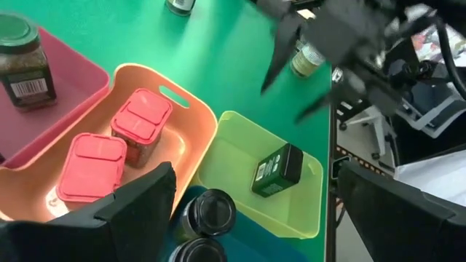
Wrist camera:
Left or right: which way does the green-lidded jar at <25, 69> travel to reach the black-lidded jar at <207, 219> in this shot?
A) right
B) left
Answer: A)
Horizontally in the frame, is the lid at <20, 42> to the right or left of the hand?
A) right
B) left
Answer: B)
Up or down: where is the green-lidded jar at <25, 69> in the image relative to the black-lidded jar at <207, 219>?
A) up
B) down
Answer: A)
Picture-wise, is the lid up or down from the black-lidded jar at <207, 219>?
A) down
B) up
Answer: B)
